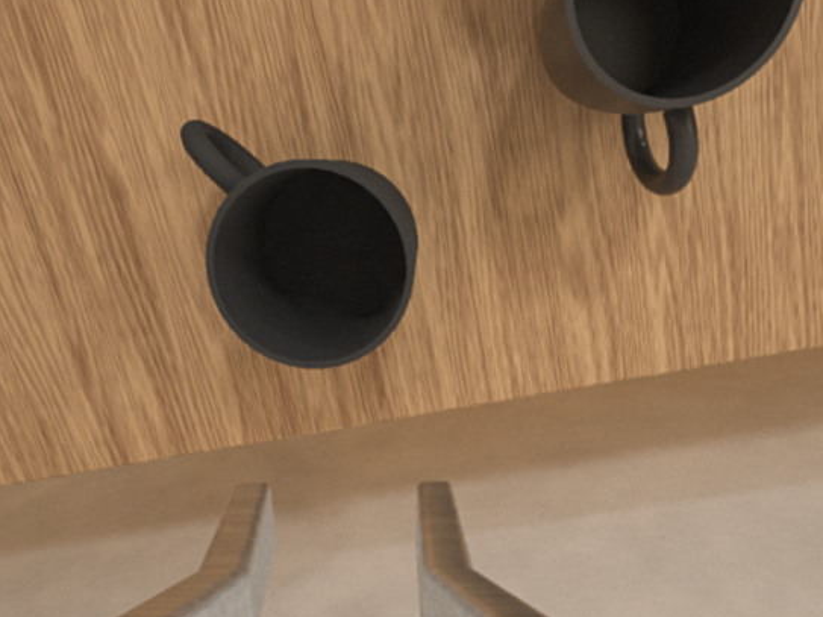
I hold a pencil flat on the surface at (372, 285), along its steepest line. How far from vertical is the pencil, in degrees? 90°
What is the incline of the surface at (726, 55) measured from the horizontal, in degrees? 88°
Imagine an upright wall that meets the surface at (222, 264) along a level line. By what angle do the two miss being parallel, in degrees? 0°
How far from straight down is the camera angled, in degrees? 13°
